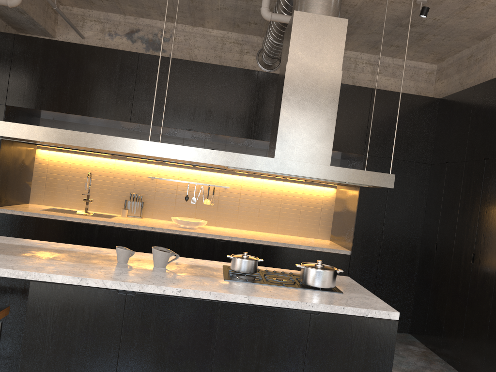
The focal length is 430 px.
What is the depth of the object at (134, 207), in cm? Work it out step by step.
Edge pixels: (133, 193), (133, 217)
True span ≈ 34.3 cm
Span in pixels = 217 - 193 = 24 px
Distance from the camera = focal length × true span / span in pixels = 430 × 34.3 / 24 = 614.5 cm
